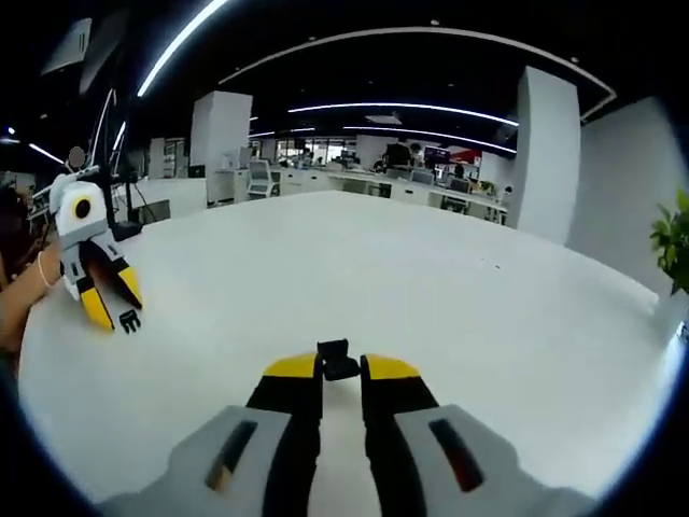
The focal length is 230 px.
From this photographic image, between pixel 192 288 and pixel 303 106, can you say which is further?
pixel 303 106

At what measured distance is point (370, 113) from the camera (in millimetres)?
4583

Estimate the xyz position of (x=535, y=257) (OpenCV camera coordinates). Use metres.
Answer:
(0.486, 0.001, 0.424)

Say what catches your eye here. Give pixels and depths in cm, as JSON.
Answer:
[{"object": "broad white tabletop", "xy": [484, 302], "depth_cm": 23.4}]

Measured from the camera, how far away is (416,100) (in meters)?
3.54

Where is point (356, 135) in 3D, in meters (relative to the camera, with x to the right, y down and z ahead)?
(0.297, -2.860, 4.754)

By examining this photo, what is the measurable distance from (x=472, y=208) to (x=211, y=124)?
199.98 inches

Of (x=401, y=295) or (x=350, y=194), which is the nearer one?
(x=401, y=295)

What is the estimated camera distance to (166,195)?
1.43 metres

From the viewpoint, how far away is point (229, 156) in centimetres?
367.0

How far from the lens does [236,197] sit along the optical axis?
11.420ft

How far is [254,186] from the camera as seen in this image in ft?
10.10

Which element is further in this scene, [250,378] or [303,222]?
[303,222]

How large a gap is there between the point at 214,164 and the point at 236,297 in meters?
4.74

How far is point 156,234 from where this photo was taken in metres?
0.35

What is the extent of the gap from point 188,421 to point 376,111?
5.68 metres

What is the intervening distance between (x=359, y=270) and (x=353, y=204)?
19.86 inches

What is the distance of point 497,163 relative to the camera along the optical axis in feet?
13.03
